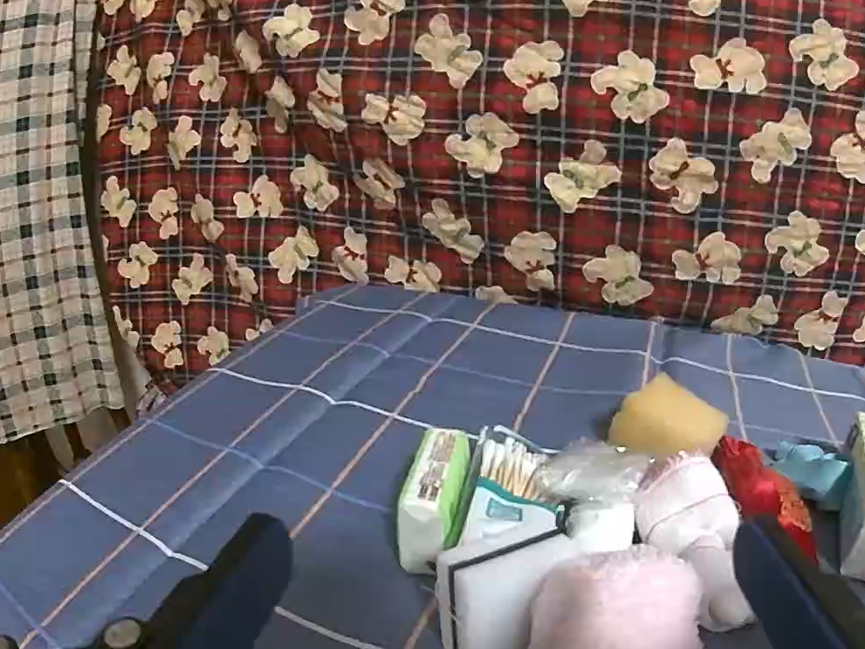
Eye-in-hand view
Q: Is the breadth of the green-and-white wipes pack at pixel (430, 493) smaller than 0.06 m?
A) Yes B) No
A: A) Yes
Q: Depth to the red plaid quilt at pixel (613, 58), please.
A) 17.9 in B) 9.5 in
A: A) 17.9 in
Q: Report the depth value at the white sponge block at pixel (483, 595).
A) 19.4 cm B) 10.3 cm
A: A) 19.4 cm
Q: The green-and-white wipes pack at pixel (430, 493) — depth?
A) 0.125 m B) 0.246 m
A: B) 0.246 m
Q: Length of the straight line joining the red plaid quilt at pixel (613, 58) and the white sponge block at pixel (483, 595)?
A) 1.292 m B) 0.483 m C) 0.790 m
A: B) 0.483 m
